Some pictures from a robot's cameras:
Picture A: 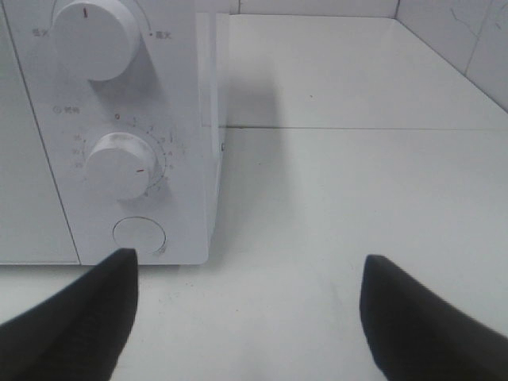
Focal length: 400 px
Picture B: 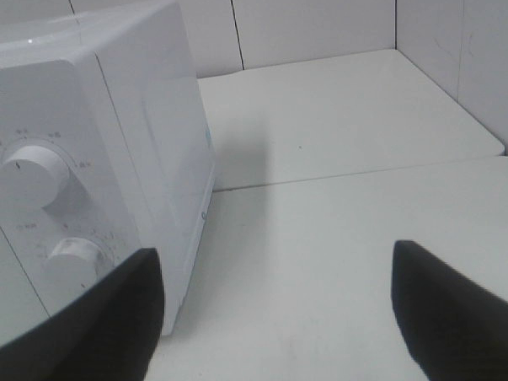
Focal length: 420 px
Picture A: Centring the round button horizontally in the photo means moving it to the right.
